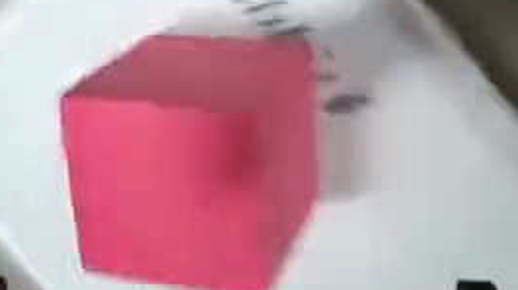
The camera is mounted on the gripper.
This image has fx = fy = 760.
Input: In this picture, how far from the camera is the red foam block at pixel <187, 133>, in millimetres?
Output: approximately 204 millimetres
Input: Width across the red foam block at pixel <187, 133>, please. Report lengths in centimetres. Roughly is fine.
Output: approximately 8 centimetres
